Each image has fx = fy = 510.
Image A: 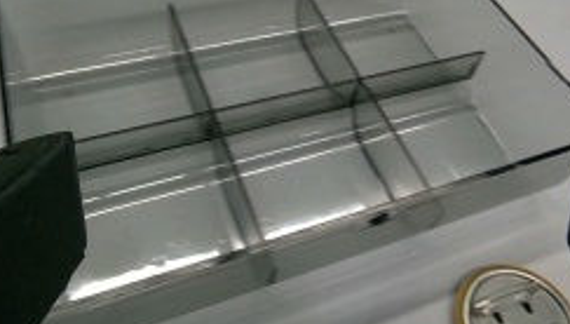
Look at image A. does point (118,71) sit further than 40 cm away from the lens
no
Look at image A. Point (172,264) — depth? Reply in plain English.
Approximately 16.8 cm.
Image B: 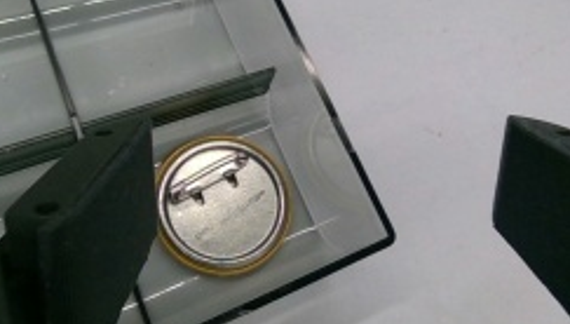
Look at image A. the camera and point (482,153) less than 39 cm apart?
yes
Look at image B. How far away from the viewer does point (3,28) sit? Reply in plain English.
About 16.2 cm.
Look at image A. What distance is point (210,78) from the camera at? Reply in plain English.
Somewhere near 21.5 cm.
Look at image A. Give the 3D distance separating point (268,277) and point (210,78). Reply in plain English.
9.7 cm
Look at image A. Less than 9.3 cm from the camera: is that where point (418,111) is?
no
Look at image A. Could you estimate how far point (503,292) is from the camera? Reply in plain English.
Approximately 17.7 cm.
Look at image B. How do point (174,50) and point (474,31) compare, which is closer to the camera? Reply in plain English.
point (174,50)
